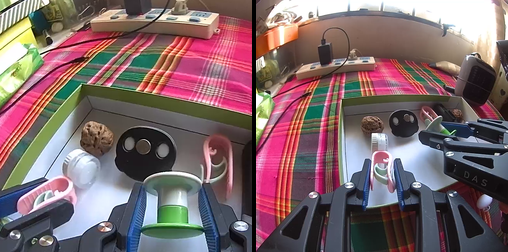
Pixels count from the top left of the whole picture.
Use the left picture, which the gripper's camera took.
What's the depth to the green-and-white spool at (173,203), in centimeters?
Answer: 9.7 centimeters
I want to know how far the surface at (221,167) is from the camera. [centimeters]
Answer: 12.5 centimeters
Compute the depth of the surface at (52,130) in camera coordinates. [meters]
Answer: 0.177 meters
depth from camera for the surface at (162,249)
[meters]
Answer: 0.113 meters
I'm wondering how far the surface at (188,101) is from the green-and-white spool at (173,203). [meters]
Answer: 0.081 meters
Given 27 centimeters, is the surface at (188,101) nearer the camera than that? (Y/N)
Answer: Y
